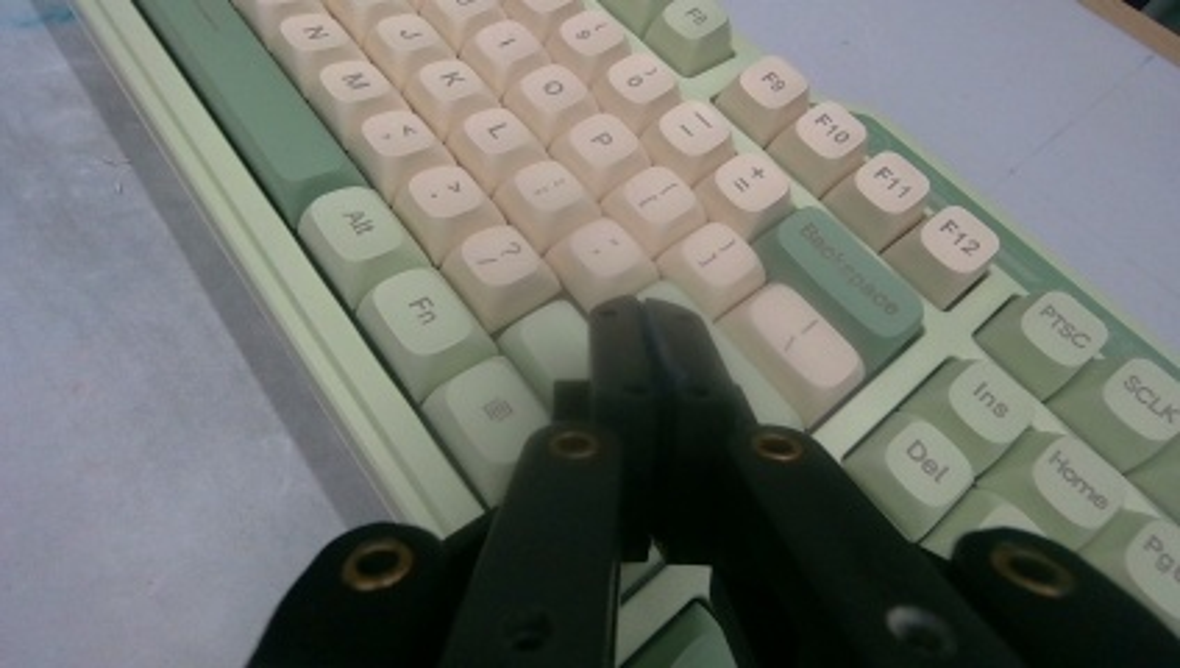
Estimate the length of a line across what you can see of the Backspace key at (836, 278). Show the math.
True size ≈ 3.6 cm
Edges: (782, 221), (903, 348)
Apparent size = √((903 - 782)² + (348 - 221)²) = 175 px
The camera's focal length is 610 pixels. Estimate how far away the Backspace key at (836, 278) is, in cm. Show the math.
Depth = focal length × true size / apparent size = 610 × 3.6 / 175 = 12.5 cm
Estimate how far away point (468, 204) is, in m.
0.122
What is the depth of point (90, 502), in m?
0.110
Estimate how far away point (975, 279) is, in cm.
13.2
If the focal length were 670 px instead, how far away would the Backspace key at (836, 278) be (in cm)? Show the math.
Depth = focal length × true size / apparent size = 670 × 3.6 / 175 = 13.8 cm
